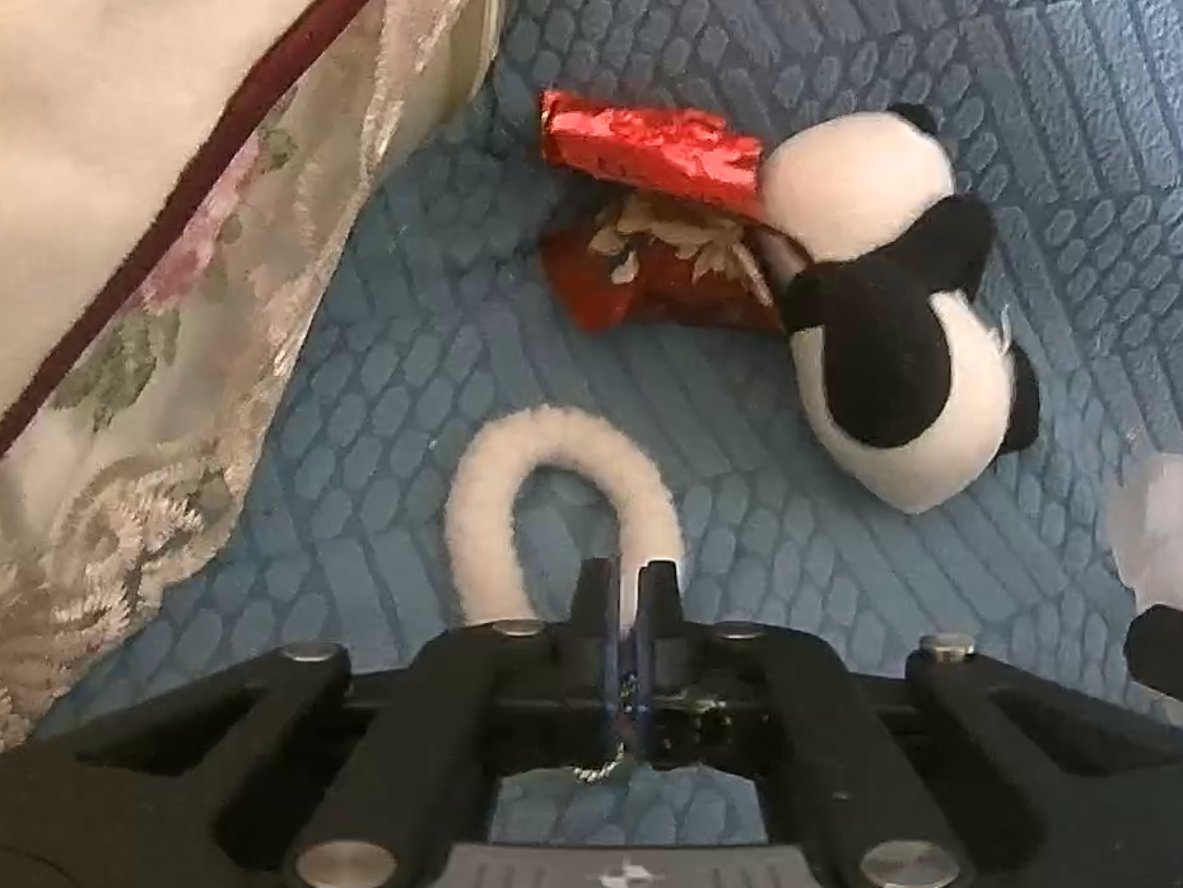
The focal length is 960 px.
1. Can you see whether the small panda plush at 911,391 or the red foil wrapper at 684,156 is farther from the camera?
red foil wrapper
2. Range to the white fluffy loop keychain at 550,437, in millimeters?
215
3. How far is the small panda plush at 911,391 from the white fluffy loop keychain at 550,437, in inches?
3.2
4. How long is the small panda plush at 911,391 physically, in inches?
3.9
